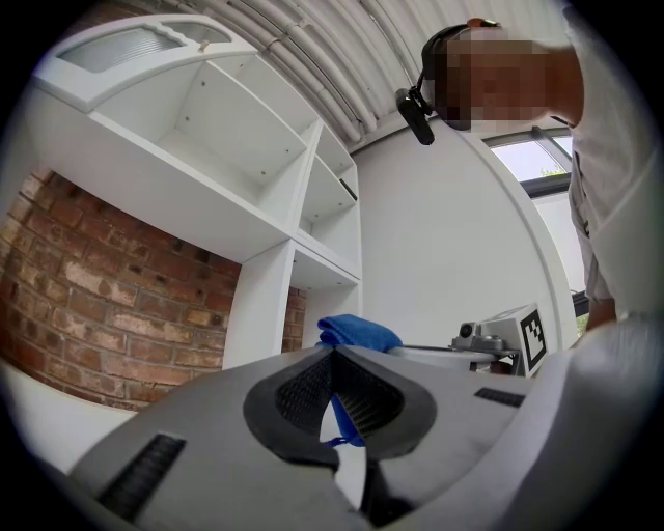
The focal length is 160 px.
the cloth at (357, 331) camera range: 13 centimeters
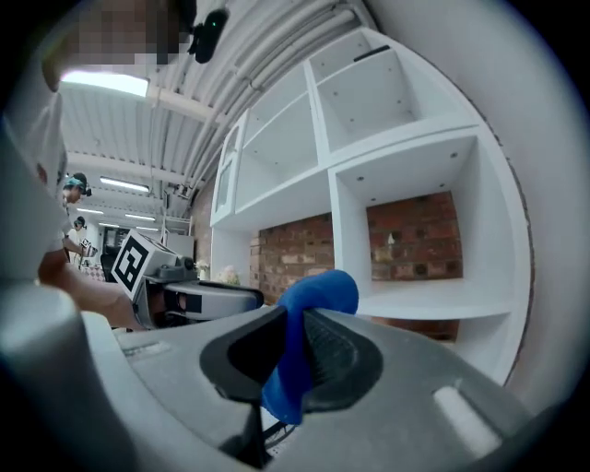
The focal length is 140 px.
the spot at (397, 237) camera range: 41 centimeters
